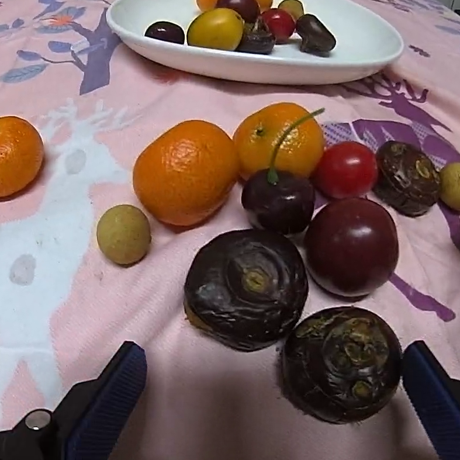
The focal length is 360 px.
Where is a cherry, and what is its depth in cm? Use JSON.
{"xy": [278, 200], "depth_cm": 13.5}
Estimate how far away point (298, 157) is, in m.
0.151
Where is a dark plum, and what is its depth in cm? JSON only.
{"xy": [350, 247], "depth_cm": 12.5}
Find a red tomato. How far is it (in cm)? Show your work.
Location: (344, 169)
Edges: (312, 173), (377, 166)
Apparent size = √((377 - 312)² + (173 - 166)²) = 65 px
Actual size ≈ 3.1 cm
Distance from the camera = focal length · actual size / apparent size = 360 · 3.1 / 65 = 17.2 cm
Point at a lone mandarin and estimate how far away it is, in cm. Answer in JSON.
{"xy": [4, 156], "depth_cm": 13.2}
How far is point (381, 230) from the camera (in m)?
0.127
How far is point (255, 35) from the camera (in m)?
0.234
